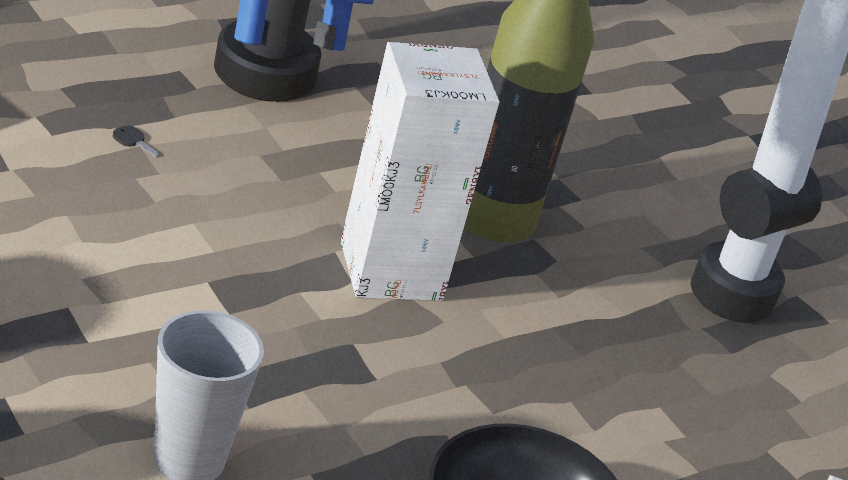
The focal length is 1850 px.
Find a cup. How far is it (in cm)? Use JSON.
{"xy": [201, 402], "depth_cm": 118.8}
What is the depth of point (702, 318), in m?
1.518
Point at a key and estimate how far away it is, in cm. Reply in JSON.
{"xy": [132, 138], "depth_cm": 154.2}
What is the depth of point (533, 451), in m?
1.309
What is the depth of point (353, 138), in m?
1.619
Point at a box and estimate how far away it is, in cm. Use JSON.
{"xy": [417, 170], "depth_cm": 137.5}
